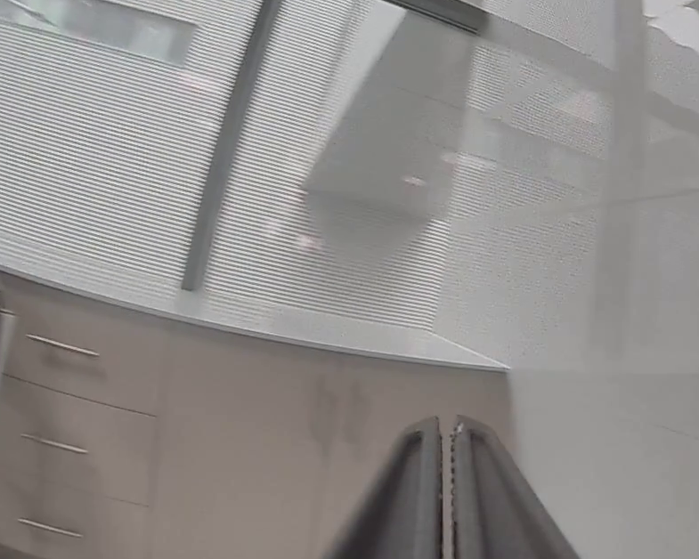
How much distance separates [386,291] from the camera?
152.4 cm

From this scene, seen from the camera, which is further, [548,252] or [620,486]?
[548,252]

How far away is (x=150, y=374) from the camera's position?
1002mm

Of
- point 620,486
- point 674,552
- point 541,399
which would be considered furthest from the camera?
point 541,399

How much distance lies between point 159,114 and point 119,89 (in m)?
0.16

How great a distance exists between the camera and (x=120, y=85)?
4.475 feet

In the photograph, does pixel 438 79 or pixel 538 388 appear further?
pixel 438 79

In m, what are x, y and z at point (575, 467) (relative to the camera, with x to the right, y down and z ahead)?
(0.427, 0.390, 0.832)

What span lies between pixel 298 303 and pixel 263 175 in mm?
422

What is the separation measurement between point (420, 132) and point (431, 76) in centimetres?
20.1

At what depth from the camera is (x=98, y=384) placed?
98.3cm

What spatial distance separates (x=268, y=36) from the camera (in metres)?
1.44

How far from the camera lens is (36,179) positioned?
1245mm

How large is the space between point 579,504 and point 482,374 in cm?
41.1

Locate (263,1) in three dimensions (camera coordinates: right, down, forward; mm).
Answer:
(-337, -950, 1434)

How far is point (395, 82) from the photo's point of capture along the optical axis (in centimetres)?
146.0

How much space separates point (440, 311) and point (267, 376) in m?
0.69

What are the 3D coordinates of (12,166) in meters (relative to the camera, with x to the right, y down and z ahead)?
(-1.085, -0.302, 1.299)

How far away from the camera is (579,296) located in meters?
0.89

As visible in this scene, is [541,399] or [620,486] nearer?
[620,486]

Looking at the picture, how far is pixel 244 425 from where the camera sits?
41.20 inches

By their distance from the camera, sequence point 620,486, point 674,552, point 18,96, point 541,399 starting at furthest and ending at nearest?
point 18,96 > point 541,399 > point 620,486 > point 674,552

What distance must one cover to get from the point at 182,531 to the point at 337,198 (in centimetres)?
101.1
